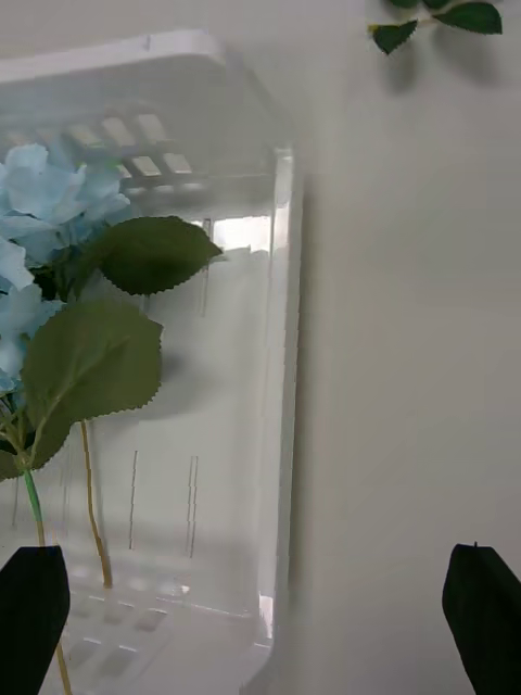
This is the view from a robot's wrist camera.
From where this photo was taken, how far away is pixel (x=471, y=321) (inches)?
~11.2 in.
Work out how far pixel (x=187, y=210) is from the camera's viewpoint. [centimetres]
~33.1 cm.
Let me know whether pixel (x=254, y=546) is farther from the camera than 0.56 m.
No.
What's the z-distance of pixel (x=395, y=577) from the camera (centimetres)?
~28.2 cm.
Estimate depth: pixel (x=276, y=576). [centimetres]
~26.3 cm.
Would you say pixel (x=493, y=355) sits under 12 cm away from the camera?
No.
